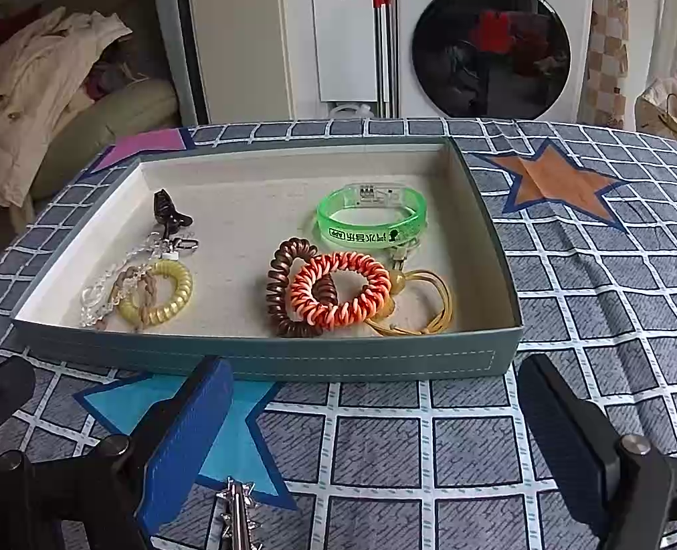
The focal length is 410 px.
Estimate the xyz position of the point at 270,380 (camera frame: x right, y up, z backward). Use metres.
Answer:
(-0.034, -0.052, -0.199)

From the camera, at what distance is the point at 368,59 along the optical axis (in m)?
1.19

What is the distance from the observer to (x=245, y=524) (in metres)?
0.14

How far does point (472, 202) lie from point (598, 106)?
125.6 cm

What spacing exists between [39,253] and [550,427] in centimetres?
41.3

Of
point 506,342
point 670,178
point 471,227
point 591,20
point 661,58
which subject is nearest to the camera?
point 506,342

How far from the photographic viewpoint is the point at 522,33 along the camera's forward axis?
3.206 feet

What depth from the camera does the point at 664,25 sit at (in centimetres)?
73.6

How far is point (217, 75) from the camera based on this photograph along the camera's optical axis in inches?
39.53

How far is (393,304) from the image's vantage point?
22.1cm

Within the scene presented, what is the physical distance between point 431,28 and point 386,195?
102.1cm

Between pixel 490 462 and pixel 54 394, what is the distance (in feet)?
0.79

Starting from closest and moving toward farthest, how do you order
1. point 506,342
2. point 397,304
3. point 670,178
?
1. point 506,342
2. point 397,304
3. point 670,178

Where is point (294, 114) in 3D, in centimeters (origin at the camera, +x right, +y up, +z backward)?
(-12.5, 43.6, -106.4)

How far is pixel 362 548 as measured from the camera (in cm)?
13.6

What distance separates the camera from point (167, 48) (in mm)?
985

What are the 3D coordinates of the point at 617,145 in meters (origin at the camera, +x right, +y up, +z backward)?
(0.317, 0.146, -0.376)

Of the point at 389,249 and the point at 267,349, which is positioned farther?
the point at 389,249

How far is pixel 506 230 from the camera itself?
27.9 cm

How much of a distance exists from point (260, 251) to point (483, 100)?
3.729 ft

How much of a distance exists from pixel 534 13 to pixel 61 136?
53.25 inches

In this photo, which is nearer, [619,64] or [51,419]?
[51,419]
